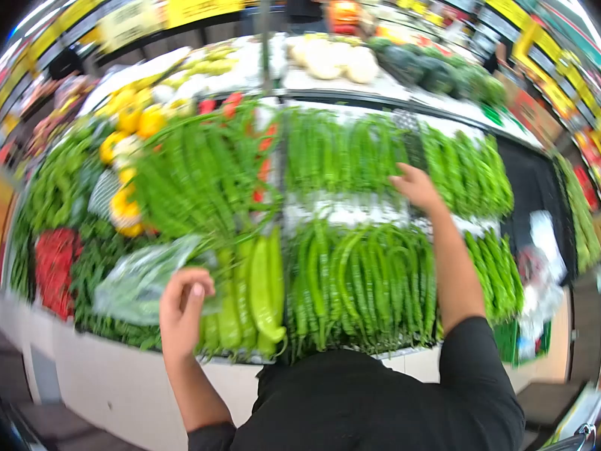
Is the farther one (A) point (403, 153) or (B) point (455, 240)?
(A) point (403, 153)

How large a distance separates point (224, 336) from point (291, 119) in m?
0.63

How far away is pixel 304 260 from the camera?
489mm

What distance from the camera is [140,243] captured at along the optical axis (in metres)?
0.48

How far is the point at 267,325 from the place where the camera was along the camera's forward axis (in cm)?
41.1

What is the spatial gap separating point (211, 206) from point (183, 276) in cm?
20.6

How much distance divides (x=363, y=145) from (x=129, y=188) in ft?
2.17

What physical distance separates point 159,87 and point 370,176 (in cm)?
83.4

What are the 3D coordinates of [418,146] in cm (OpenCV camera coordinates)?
(36.2, -24.6, 62.0)

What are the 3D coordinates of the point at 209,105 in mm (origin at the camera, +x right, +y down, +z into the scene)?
(-292, -382, 623)

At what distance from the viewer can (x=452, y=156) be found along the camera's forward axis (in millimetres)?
543

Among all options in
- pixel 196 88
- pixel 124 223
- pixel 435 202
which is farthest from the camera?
pixel 196 88

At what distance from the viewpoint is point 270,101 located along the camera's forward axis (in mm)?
649

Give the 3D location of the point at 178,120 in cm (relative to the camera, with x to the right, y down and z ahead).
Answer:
(-30.3, -26.0, 47.2)

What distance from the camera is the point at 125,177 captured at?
0.49 metres

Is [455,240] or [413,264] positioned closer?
[455,240]

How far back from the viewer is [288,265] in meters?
0.53

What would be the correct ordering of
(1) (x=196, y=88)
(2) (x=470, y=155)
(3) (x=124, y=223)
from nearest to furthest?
1. (3) (x=124, y=223)
2. (2) (x=470, y=155)
3. (1) (x=196, y=88)

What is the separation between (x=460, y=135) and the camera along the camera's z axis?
0.58m

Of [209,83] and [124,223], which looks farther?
[209,83]

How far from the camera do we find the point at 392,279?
0.48m

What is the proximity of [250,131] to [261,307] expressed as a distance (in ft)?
1.39

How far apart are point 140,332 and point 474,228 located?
0.99 metres
